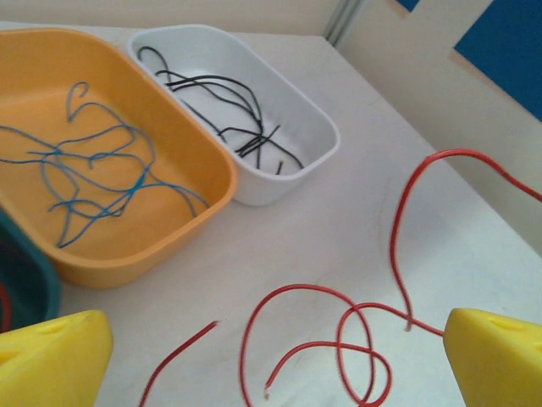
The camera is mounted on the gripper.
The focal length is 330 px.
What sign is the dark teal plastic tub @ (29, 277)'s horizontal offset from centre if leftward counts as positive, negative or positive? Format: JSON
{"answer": "positive"}

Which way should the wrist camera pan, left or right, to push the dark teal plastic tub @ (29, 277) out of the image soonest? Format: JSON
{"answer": "right"}

